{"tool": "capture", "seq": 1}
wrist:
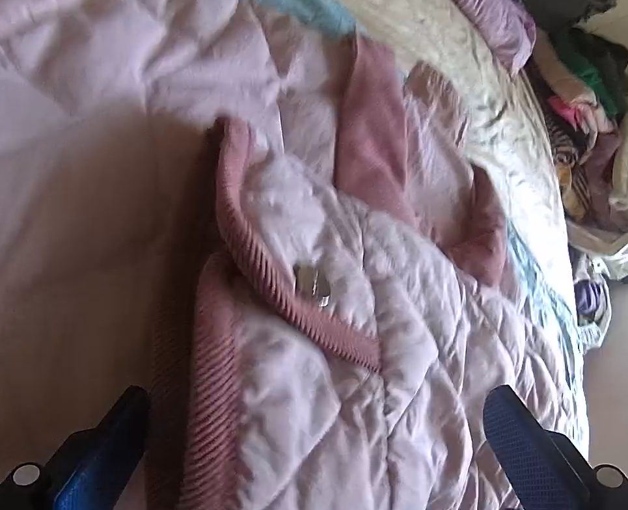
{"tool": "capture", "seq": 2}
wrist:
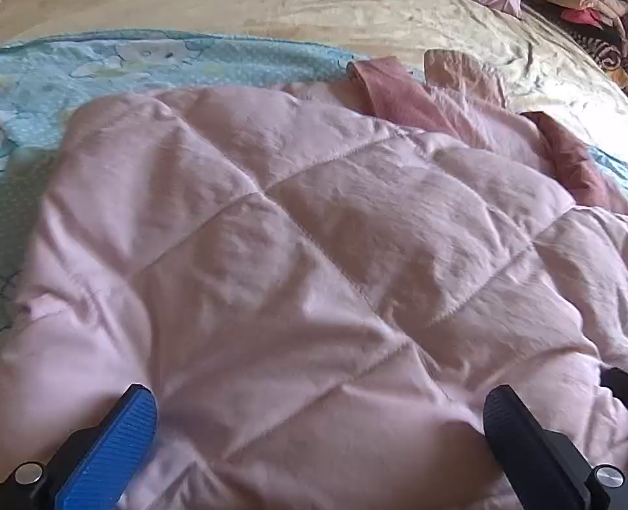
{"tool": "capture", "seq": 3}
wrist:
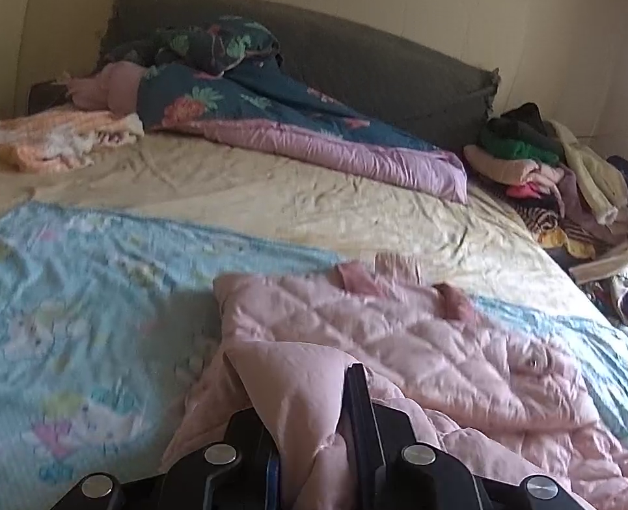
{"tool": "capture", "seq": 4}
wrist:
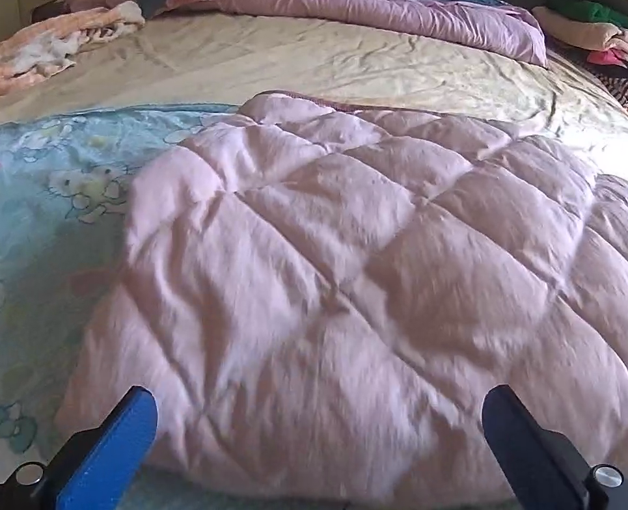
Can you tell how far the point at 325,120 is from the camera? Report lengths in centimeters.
28.4 centimeters
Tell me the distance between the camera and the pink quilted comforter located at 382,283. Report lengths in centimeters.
16.3 centimeters
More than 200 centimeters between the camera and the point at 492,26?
no
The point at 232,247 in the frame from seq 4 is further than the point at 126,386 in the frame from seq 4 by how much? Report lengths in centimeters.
2.9 centimeters
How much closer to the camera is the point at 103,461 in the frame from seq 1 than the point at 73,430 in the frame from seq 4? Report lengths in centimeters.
6.0 centimeters
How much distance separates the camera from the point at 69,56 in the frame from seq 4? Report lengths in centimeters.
67.5 centimeters
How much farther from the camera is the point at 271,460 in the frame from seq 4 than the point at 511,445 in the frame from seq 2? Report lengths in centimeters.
5.0 centimeters
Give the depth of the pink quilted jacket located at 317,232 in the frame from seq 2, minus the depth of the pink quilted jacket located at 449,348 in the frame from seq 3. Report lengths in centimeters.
-30.2 centimeters
